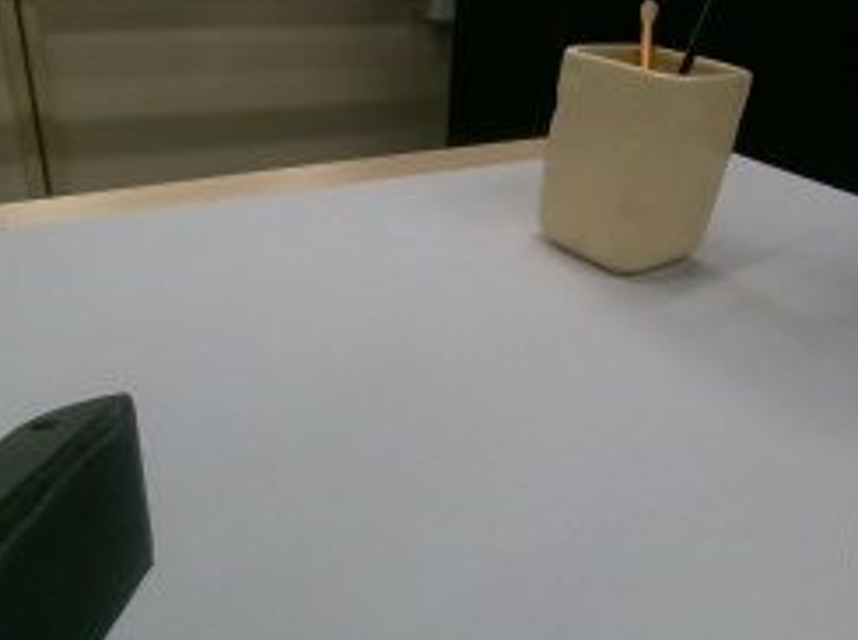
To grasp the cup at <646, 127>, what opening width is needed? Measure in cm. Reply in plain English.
I'd say 9.4 centimeters.
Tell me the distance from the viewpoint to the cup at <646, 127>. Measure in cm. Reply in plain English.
Maybe 38.2 centimeters.
